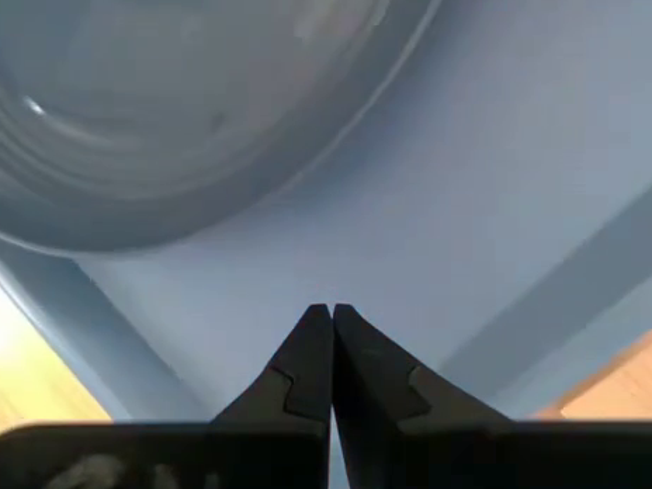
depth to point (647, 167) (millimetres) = 135
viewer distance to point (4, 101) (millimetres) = 175
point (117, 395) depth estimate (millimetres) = 165
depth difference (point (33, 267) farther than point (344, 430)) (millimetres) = 88
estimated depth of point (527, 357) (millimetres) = 146
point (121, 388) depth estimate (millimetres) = 168
